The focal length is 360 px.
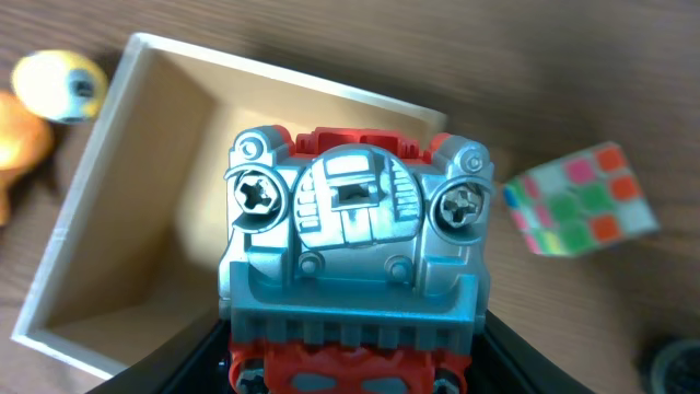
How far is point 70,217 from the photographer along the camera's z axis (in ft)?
0.661

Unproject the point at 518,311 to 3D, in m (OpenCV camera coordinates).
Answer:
(0.129, 0.086, 0.263)

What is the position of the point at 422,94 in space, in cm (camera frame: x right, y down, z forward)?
(6.3, -8.3, 29.3)

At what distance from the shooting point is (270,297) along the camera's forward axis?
7.1cm

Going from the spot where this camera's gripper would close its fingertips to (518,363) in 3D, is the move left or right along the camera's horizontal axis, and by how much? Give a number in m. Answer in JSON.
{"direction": "right", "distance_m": 0.032}

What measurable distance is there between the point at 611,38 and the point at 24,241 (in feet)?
1.728

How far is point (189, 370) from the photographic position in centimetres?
6.8

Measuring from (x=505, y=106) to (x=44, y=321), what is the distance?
0.344 m

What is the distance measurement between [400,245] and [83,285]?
237 millimetres

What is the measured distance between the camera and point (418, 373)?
7.2 cm

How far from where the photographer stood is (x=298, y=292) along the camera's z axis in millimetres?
72

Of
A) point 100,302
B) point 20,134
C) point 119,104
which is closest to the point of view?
point 119,104

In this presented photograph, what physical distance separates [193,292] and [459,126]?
25.6cm

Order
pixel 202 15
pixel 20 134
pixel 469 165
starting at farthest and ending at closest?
1. pixel 202 15
2. pixel 20 134
3. pixel 469 165

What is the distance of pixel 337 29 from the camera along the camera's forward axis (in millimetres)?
309

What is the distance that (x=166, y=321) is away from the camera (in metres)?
0.283

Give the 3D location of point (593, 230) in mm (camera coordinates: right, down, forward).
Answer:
(149, 21, 213)

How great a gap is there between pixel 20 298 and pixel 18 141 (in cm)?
13.6

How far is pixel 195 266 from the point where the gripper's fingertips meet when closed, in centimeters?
23.4

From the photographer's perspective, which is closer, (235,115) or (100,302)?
(100,302)

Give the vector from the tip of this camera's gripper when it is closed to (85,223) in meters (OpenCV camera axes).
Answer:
(-0.157, -0.018, 0.116)

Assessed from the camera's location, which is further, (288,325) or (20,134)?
(20,134)

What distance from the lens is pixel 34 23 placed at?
34.1 centimetres

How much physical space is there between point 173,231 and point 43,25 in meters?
0.248

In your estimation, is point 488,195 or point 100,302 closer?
point 488,195

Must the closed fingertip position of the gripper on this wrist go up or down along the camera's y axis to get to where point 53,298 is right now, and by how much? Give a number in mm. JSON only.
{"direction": "down", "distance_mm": 25}

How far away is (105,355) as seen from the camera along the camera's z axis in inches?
7.89
